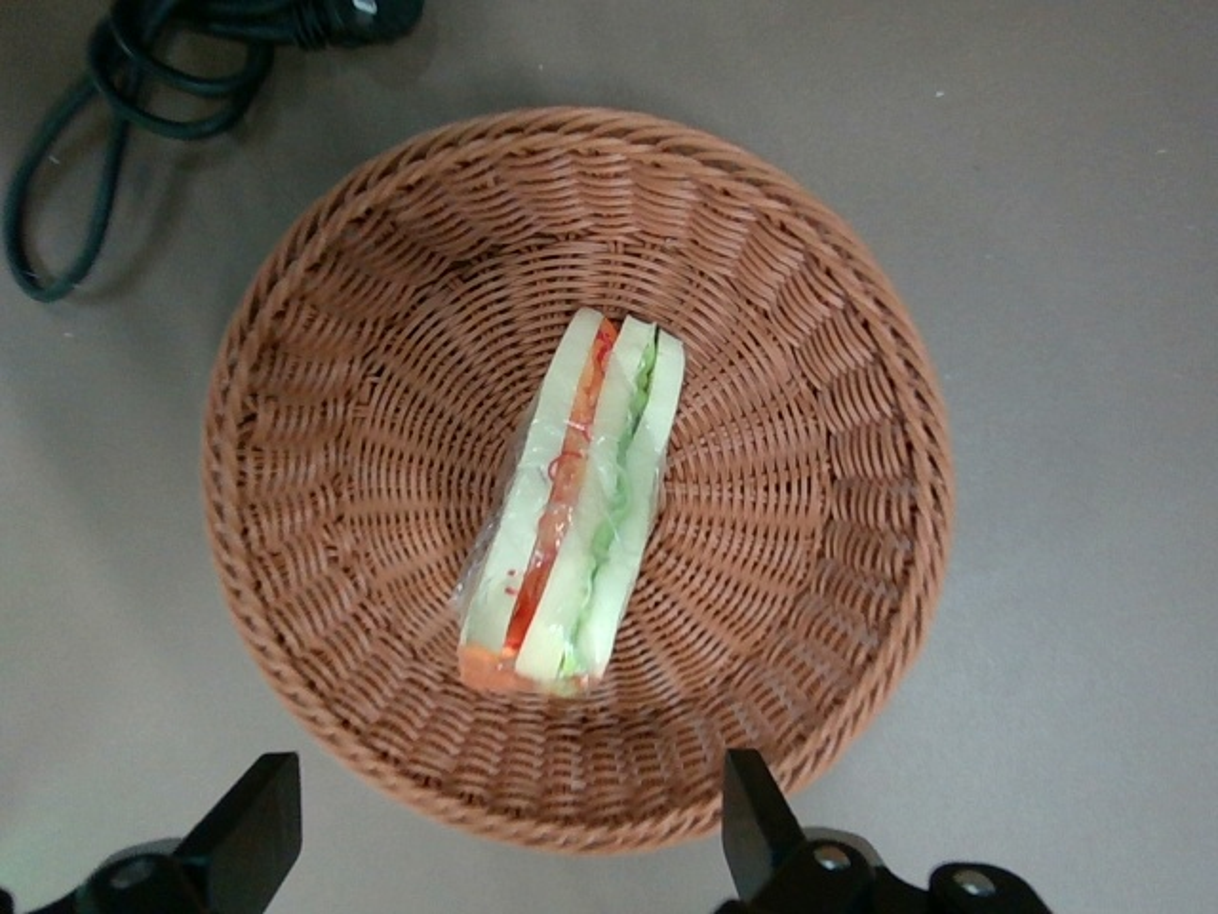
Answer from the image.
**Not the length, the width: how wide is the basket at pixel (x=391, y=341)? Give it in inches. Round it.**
11 inches

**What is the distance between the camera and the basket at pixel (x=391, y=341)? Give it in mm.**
321 millimetres

